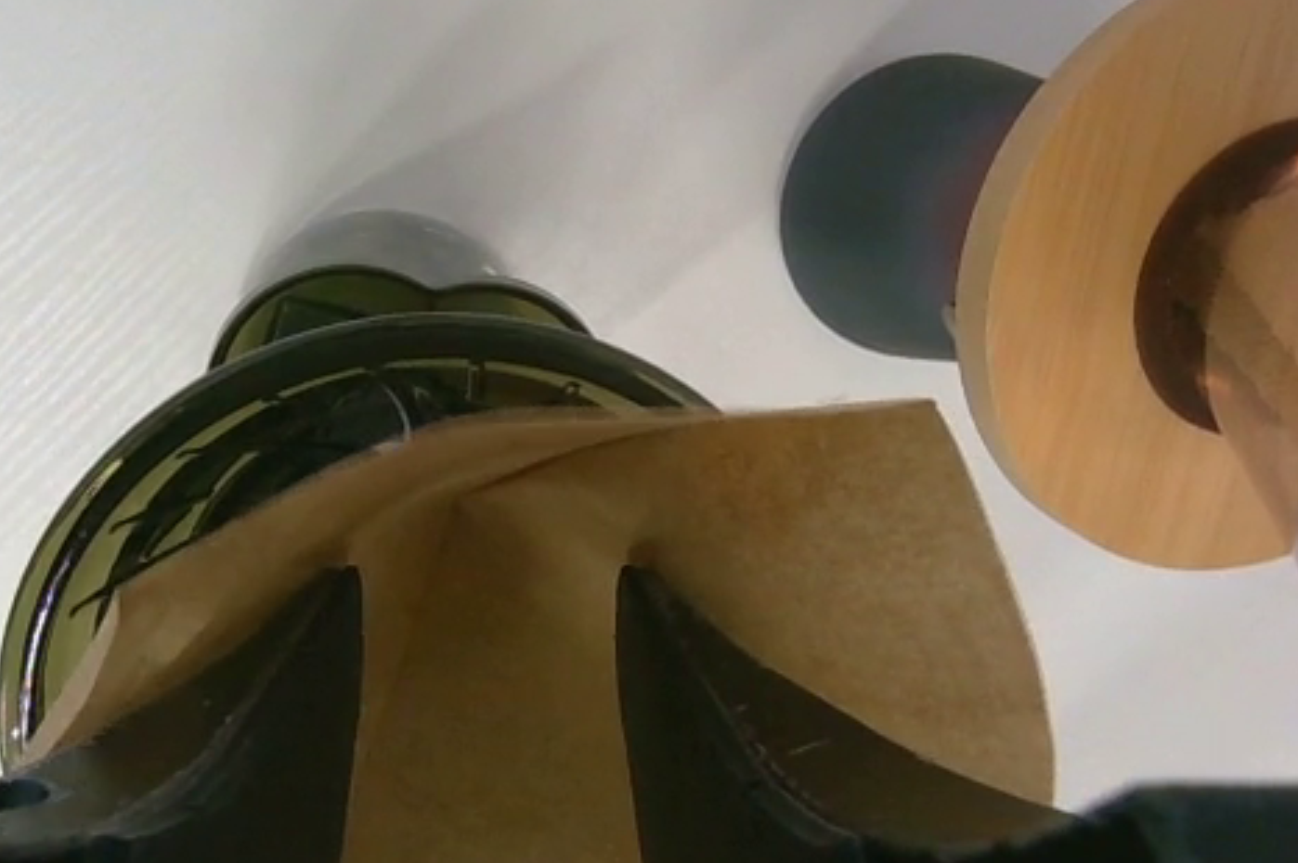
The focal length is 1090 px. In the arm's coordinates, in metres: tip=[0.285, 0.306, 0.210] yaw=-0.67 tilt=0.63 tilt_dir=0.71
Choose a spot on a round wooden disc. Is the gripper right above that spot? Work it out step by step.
Round wooden disc: at (1252, 40)
Spot straight below the gripper: (485, 586)
Gap right in the image ≈ 0.146 m
Gap up in the image ≈ 0.076 m
Image right, in the arm's axes = (cos(yaw), sin(yaw)) = (cos(-0.67), sin(-0.67)) = (0.784, -0.621)
Image up, in the arm's axes = (-sin(yaw), cos(yaw)) = (0.621, 0.784)
Move = gap right × image right + gap up × image up = 0.146 × (0.784, -0.621) + 0.076 × (0.621, 0.784) = (0.162, -0.031) m
Goal = tip + move = (0.285, 0.306) + (0.162, -0.031) = (0.447, 0.275) m
Length of the move = √(0.162² + (-0.031)²) = 0.165 m
Lined up (within 0.02 m)? 0.165 ≥ 0.02, so no
